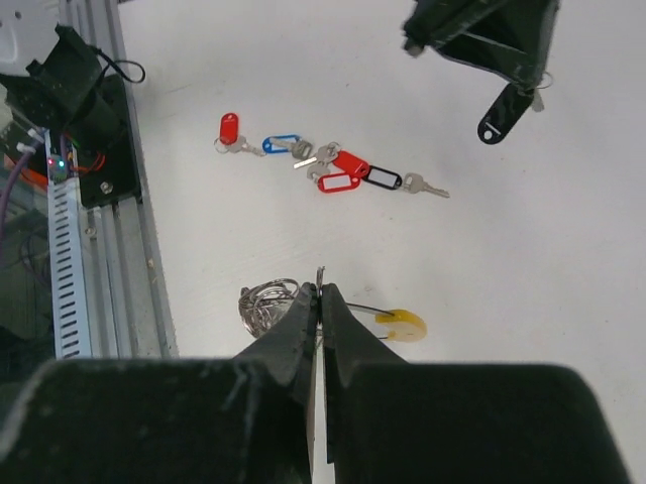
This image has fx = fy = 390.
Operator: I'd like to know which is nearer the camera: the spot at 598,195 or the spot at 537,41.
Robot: the spot at 537,41
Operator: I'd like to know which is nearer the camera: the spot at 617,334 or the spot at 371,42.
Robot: the spot at 617,334
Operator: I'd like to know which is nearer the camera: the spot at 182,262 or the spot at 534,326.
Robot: the spot at 534,326
